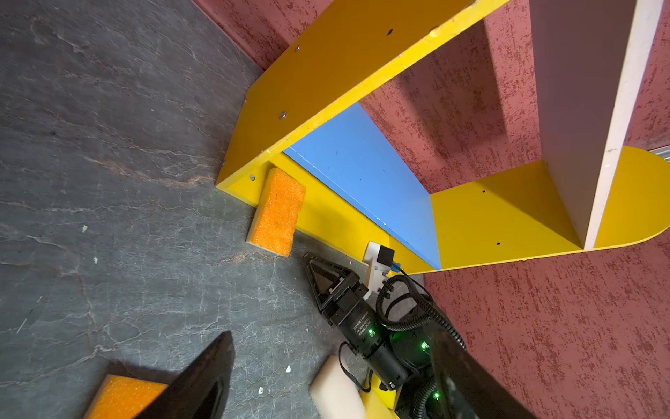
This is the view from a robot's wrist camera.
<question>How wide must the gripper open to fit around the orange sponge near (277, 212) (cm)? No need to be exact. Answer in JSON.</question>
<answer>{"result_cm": 7}</answer>
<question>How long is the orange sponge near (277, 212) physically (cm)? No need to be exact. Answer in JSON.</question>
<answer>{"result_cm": 12}</answer>
